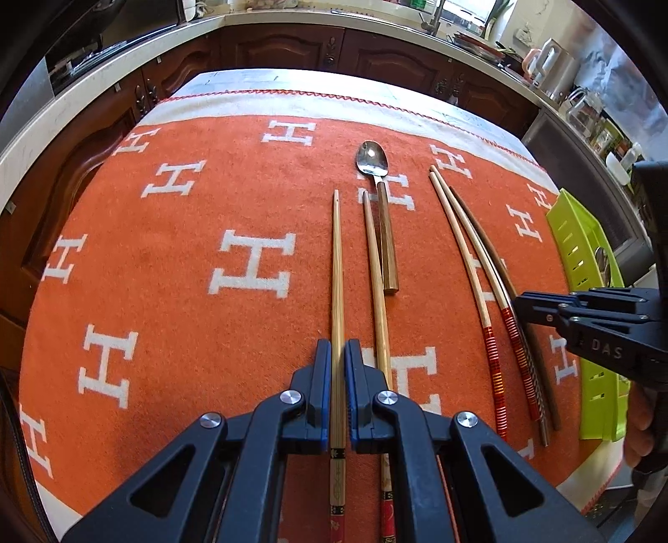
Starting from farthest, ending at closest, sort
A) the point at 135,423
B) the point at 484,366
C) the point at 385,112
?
the point at 385,112, the point at 484,366, the point at 135,423

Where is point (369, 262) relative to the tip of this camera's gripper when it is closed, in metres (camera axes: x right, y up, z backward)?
(0.023, 0.048, -0.027)

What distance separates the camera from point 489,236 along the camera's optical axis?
19.4 centimetres

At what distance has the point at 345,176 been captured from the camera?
0.631 feet

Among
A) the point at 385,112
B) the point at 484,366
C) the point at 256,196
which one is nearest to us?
the point at 484,366

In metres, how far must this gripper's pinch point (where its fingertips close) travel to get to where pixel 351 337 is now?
0.013

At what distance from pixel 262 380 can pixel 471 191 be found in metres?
0.247

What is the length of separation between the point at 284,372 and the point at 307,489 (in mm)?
63

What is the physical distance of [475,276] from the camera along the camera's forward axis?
165 mm

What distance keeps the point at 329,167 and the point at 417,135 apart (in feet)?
0.460

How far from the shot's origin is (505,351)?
5.77 inches

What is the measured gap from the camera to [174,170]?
170 mm

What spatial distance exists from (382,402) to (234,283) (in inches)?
4.03

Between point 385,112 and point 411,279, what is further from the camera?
point 385,112

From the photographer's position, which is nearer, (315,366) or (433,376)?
(315,366)

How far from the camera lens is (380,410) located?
0.073 meters

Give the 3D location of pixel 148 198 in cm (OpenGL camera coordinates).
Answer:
(-14.3, 6.6, -15.4)

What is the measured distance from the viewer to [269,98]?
0.804 ft

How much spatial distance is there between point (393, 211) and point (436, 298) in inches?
2.85

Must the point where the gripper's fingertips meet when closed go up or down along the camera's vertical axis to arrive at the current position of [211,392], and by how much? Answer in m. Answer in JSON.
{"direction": "down", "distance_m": 0.019}

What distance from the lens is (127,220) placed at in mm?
142

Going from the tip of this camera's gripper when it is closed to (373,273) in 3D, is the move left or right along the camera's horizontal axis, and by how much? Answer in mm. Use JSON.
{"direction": "right", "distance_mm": 24}

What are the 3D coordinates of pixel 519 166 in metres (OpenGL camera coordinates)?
(0.297, 0.186, -0.295)

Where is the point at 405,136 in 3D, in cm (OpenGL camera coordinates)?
(8.1, 16.3, -24.4)

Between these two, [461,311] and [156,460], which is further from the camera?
[461,311]

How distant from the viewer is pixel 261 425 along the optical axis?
0.062 m

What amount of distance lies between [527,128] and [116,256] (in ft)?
3.928
